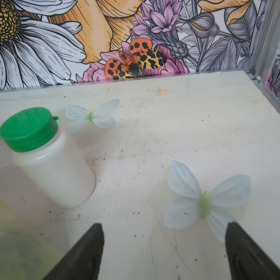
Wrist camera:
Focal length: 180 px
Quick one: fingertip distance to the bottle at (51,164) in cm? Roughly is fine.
The separation between the fingertips and the bottle at (51,164) measures 12 cm.
